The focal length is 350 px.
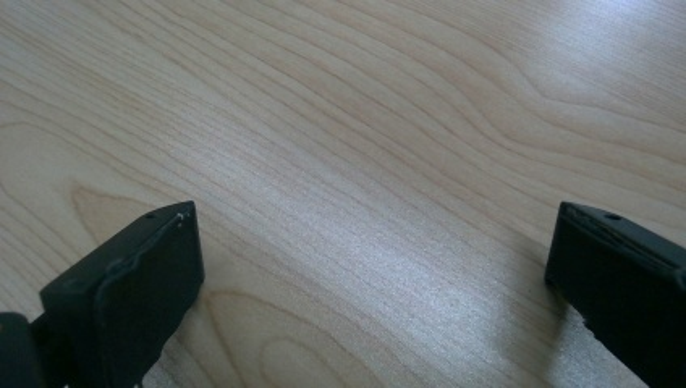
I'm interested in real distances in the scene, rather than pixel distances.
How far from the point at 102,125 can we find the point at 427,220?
114 millimetres

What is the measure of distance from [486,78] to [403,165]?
5.0cm

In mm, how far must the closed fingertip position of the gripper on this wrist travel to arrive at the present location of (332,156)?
22

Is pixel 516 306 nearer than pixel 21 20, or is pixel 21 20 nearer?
pixel 516 306

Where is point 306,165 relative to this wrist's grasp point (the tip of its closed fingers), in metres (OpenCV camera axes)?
(-0.020, -0.015, 0.000)

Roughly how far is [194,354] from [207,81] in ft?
0.303

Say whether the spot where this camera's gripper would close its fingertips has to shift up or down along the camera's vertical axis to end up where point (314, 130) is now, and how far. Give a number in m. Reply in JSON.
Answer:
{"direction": "up", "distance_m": 0.028}

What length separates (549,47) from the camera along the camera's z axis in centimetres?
13.6

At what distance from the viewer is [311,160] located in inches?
4.47

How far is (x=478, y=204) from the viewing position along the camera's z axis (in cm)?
10.7

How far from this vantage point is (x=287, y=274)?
97 millimetres

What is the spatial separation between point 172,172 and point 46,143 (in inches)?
1.84

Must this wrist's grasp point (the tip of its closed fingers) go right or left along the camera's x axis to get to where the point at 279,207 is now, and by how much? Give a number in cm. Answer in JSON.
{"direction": "left", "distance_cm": 2.8}

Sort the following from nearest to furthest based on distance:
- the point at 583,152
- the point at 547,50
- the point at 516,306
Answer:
the point at 516,306, the point at 583,152, the point at 547,50

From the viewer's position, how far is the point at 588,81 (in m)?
0.128

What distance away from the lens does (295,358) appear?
88mm

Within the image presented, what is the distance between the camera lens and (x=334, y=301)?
94 millimetres

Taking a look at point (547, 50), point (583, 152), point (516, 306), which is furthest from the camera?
point (547, 50)

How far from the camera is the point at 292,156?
0.376 ft

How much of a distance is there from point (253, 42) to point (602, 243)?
0.130m

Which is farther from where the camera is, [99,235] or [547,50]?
[547,50]

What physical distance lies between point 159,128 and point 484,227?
0.362 feet

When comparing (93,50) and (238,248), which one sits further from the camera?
(93,50)

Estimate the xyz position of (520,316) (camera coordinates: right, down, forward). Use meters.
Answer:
(0.047, 0.032, 0.092)

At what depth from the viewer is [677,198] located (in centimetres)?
10.7

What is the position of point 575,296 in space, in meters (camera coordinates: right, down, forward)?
(0.051, 0.023, 0.076)

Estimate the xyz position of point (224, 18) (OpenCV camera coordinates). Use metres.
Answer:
(-0.049, -0.072, 0.145)
